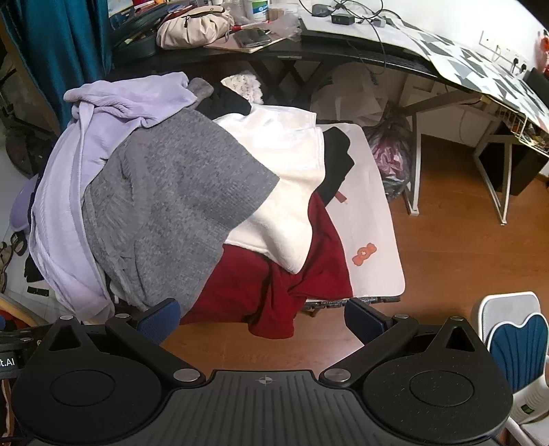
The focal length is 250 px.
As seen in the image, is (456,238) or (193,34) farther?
(456,238)

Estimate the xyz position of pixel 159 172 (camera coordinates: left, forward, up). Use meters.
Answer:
(0.147, 0.340, 0.097)

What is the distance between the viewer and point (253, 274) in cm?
45.6

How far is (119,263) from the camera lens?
0.35 metres

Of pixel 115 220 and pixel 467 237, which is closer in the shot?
pixel 115 220

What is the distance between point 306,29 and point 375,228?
560mm

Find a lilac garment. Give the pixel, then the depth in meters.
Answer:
[86, 144], 0.328 meters

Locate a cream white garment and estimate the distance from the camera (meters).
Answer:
[288, 178], 0.442 meters

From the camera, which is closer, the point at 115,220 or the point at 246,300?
the point at 115,220

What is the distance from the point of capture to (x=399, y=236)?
1059 mm

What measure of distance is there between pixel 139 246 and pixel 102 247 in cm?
6.3

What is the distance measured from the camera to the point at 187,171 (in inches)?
13.94

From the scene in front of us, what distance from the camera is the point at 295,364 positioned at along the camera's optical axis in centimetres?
88.2

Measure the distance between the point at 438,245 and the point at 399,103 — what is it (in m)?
0.74

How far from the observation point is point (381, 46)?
498 millimetres

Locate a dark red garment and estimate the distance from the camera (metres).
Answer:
(275, 288), 0.448 metres

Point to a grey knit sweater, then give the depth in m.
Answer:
(172, 206), 0.347 m

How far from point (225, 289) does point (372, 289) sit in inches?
11.13

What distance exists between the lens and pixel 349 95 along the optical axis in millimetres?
852

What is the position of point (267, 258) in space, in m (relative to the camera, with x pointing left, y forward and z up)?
(-0.009, 0.459, -0.031)

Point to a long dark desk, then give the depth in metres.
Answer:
[343, 51], 0.514 metres

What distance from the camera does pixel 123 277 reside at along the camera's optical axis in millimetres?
357
